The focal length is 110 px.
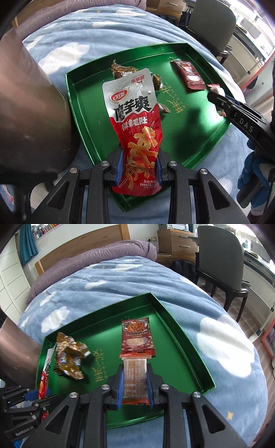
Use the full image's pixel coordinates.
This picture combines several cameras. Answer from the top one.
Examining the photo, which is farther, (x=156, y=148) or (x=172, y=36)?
(x=172, y=36)

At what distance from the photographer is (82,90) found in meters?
0.16

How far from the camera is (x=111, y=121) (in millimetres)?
114

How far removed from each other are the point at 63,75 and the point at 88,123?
0.12m

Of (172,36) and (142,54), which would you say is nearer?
(142,54)

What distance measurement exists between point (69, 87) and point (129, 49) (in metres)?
0.12

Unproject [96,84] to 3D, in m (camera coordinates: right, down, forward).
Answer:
(-0.073, -0.055, 0.170)

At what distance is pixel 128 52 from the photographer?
17.2 centimetres

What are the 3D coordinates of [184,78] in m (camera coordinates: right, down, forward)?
(0.094, -0.077, 0.190)

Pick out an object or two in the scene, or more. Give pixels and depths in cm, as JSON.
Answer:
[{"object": "dark red packet", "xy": [188, 75], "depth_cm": 19.0}, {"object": "crumpled brown wrapper", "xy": [123, 71], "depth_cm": 13.8}, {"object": "green tray", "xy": [220, 134], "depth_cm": 13.6}]

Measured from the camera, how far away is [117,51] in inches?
7.90

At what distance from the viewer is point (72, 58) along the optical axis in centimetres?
18.0

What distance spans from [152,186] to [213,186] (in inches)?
2.25

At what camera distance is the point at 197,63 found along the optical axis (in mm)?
219

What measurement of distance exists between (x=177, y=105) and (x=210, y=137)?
8.5cm

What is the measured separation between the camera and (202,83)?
0.625 ft

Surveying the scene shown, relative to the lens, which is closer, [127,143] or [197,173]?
[197,173]

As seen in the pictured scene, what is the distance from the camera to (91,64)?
0.505 feet
